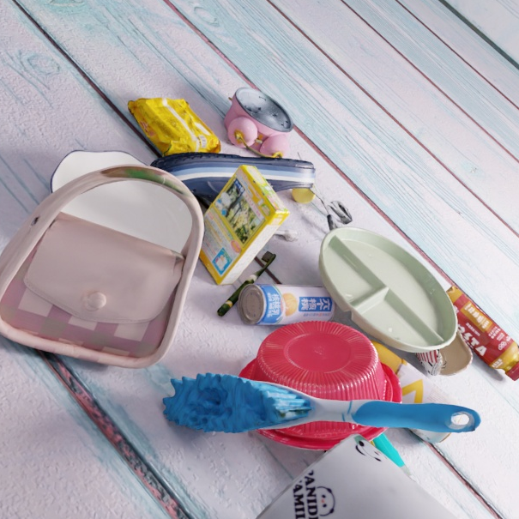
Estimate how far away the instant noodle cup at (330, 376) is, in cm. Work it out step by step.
Endpoints: (239, 376), (397, 377)
Physical size ≈ 18.0 cm
Size in pixels = √((397 − 239)² + (377 − 376)²) = 158 px
Focal length ≈ 790 px
Depth = focal length × physical size ÷ size in pixels = 790 × 18.0 ÷ 158 = 90.0 cm
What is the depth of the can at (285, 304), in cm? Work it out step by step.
Endpoints: (236, 304), (334, 304)
Physical size ≈ 12.9 cm
Size in pixels = 334 − 236 = 98 px
Depth = focal length × physical size ÷ size in pixels = 790 × 12.9 ÷ 98 = 104.0 cm
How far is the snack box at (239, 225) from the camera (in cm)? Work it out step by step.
Endpoints: (269, 184), (204, 265)
Physical size ≈ 13.6 cm
Size in pixels = √((269 − 204)² + (265 − 184)²) = 104 px
Depth = focal length × physical size ÷ size in pixels = 790 × 13.6 ÷ 104 = 103.3 cm
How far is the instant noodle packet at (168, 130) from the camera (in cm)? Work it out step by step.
Endpoints: (128, 101), (219, 151)
Physical size ≈ 16.0 cm
Size in pixels = √((219 − 128)² + (151 − 101)²) = 104 px
Depth = focal length × physical size ÷ size in pixels = 790 × 16.0 ÷ 104 = 121.5 cm
